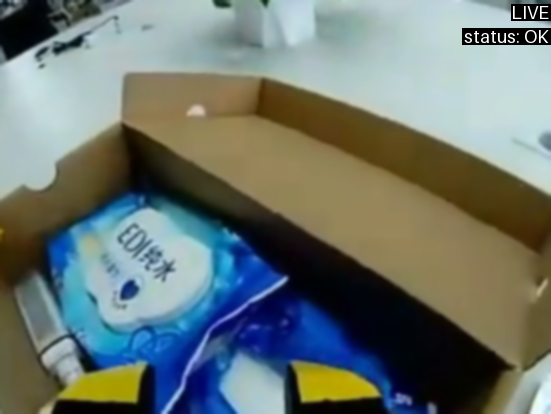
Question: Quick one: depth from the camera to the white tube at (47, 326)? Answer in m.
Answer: about 0.198 meters

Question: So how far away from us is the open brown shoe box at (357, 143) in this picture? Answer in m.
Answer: about 0.299 meters

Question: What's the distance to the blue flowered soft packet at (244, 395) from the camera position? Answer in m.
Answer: about 0.150 meters

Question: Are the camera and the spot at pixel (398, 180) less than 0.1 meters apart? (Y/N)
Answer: N

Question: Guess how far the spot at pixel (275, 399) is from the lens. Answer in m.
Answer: about 0.146 meters

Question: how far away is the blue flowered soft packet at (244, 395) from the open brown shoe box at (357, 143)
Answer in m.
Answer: about 0.218 meters

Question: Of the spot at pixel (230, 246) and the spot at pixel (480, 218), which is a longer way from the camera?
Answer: the spot at pixel (480, 218)

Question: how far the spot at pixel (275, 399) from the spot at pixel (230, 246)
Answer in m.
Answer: about 0.084 meters

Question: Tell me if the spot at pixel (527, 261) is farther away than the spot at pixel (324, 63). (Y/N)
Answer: N

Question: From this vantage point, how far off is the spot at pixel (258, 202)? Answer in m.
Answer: about 0.174 meters

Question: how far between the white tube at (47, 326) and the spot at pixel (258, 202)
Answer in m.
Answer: about 0.164 meters

